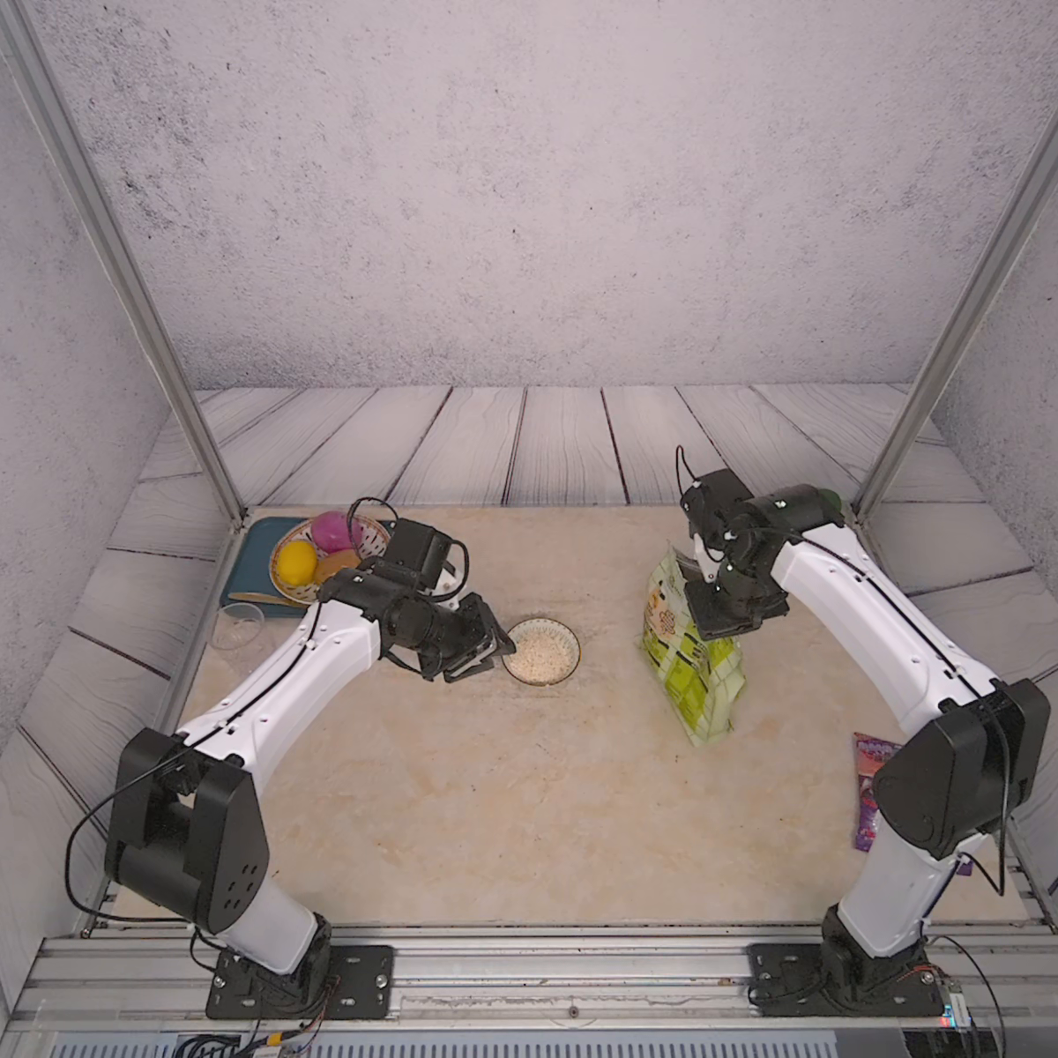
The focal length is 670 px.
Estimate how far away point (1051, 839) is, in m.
0.843
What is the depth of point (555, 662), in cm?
97.8
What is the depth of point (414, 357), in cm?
104.6
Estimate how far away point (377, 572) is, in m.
0.678
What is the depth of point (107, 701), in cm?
88.6
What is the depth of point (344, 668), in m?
0.562
